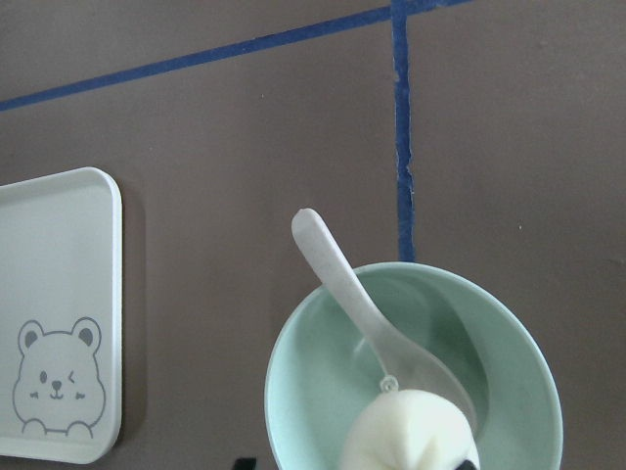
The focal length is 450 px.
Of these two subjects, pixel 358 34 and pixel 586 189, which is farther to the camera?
pixel 358 34

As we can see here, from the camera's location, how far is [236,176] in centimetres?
32.2

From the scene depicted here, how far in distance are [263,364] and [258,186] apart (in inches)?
4.76

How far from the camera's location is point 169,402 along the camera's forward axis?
0.324 meters

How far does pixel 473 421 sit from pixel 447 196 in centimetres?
12.6

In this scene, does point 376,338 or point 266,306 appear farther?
point 266,306

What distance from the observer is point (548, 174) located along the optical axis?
24.8 cm

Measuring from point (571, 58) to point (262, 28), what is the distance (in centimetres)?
20.2

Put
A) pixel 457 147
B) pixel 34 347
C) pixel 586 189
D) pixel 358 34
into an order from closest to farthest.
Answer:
pixel 586 189 → pixel 457 147 → pixel 358 34 → pixel 34 347

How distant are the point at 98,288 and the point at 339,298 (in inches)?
8.27

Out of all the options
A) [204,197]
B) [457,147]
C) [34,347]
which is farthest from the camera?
[34,347]

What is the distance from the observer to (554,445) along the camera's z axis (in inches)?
8.69

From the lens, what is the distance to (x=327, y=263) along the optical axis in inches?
10.54

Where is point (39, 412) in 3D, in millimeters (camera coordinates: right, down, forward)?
(-222, 146, 364)

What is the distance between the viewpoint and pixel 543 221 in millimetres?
247

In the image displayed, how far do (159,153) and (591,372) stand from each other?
1.040 ft

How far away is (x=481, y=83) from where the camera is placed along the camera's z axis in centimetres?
26.6

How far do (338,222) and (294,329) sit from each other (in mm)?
74

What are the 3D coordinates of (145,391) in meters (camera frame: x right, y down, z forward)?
(-0.124, 0.117, 0.333)

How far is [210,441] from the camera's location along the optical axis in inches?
12.17

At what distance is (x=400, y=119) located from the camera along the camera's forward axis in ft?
0.925

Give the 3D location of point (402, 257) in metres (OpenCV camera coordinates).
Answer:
(0.054, 0.014, 0.273)

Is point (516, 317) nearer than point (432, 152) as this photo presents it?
Yes
